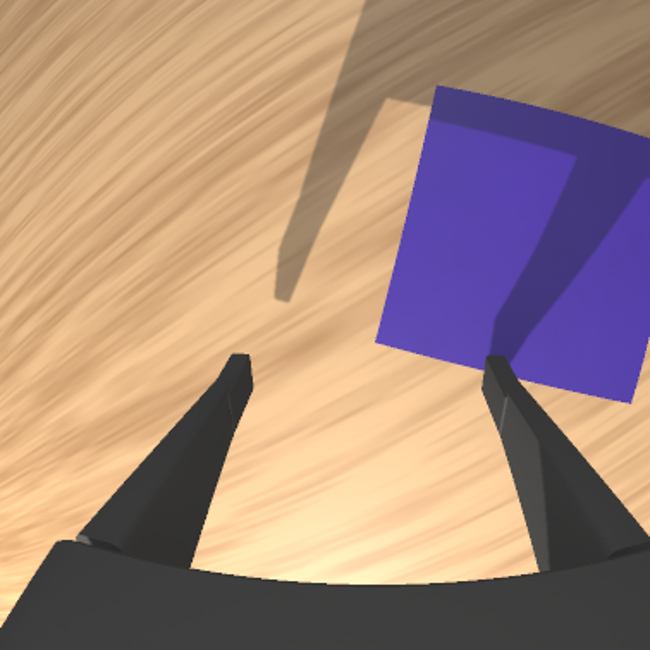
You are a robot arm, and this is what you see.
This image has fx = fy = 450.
From the hand's current position, the tile is to the right.
The axial distance from the jaws to the tile is 2.0 centimetres.
Relative to the gripper, the surface at (339, 14) is on the left.
In the wrist view, the vertical jog that puts the tool tip in line with the tile is 4.4 centimetres up.
In the pointing direction, the distance still to close between the jaws and the surface at (339, 14) is 7.6 centimetres.
